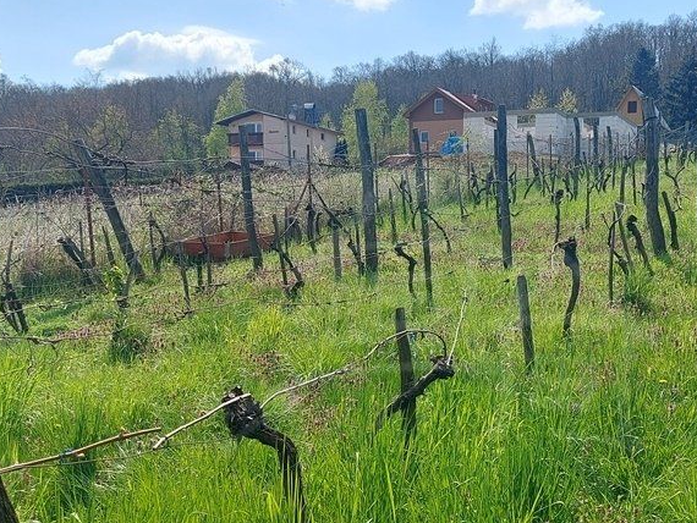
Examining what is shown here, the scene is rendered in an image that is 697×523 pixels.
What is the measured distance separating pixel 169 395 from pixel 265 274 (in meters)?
6.48

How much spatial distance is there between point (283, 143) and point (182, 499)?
5915 centimetres

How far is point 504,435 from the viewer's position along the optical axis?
3959mm

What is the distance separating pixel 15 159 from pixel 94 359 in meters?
21.3

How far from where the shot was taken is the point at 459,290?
983cm

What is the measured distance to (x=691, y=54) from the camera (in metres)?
67.5

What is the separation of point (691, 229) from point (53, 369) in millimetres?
12193

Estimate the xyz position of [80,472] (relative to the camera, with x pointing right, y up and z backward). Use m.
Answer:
(-1.59, -1.28, -4.64)

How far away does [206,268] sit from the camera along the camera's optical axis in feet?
49.0

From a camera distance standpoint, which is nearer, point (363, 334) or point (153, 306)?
point (363, 334)

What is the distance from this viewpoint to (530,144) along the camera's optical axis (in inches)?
1024

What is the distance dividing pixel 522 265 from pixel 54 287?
912 cm

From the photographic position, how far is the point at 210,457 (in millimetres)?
4011

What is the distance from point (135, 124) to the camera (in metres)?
51.3

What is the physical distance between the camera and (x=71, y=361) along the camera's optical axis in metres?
7.92

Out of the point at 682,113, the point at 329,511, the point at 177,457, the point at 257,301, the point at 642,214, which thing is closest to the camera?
the point at 329,511

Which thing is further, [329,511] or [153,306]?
[153,306]

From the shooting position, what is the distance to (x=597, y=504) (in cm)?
351

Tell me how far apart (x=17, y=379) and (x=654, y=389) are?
191 inches

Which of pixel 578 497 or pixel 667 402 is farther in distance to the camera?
pixel 667 402

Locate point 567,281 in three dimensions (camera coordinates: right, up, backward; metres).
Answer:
(2.99, -0.27, -9.77)

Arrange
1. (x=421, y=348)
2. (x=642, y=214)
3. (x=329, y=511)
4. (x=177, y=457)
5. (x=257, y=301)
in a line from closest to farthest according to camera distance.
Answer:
1. (x=329, y=511)
2. (x=177, y=457)
3. (x=421, y=348)
4. (x=257, y=301)
5. (x=642, y=214)

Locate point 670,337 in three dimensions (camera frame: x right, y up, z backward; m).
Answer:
(2.86, -0.68, -6.23)
